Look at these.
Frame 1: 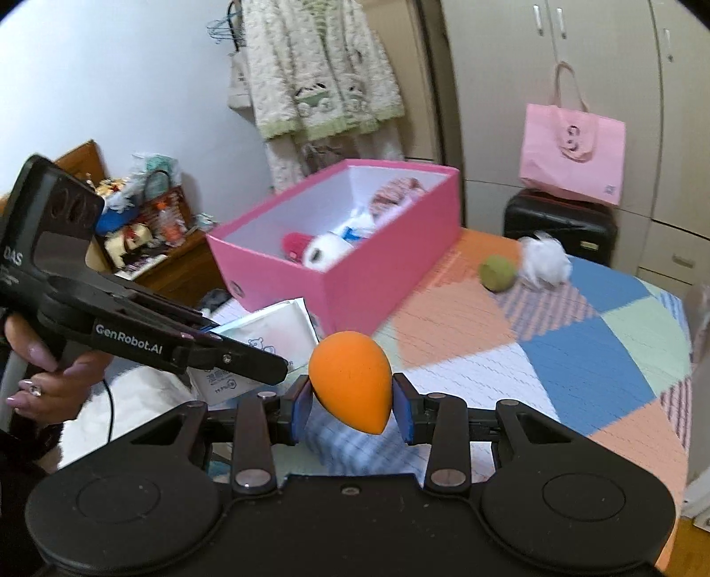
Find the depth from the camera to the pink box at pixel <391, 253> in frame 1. 13.2 inches
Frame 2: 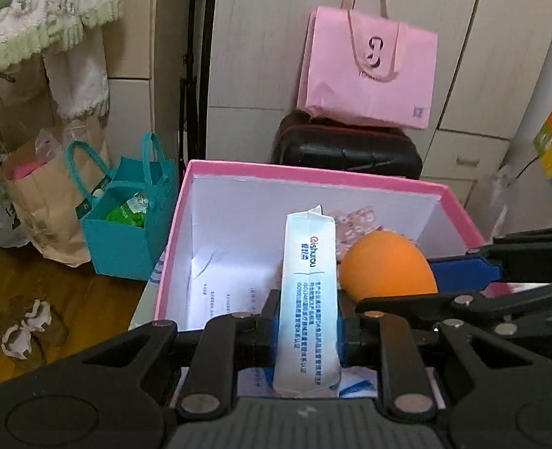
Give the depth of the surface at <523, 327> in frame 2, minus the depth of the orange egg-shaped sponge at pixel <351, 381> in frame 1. -1.8 inches
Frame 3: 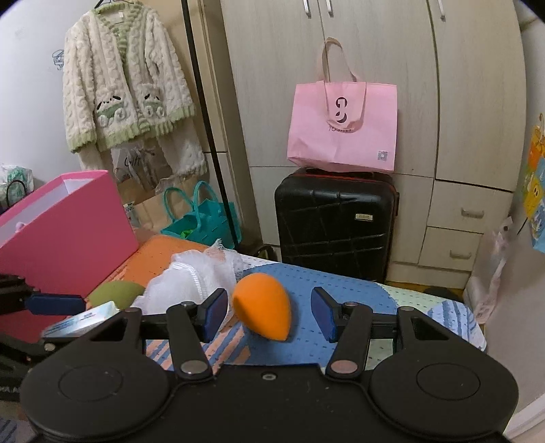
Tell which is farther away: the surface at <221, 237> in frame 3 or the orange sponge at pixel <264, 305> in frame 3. The surface at <221, 237> in frame 3
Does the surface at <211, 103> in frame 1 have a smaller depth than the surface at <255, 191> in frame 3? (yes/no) No
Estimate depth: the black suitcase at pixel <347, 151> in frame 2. 32.2 inches
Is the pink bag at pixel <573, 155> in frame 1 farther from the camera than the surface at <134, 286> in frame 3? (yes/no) Yes
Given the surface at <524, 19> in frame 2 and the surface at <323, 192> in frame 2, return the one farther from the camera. The surface at <524, 19> in frame 2
